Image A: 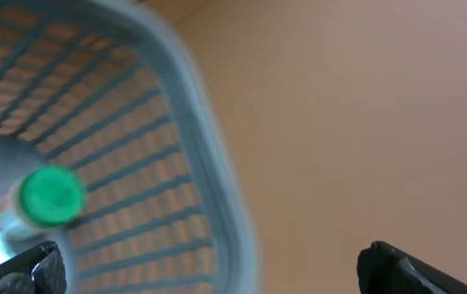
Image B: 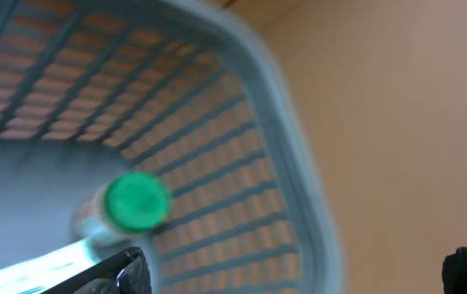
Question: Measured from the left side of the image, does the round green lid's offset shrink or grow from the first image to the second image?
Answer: Grow.

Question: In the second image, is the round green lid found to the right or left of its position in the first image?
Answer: Right.

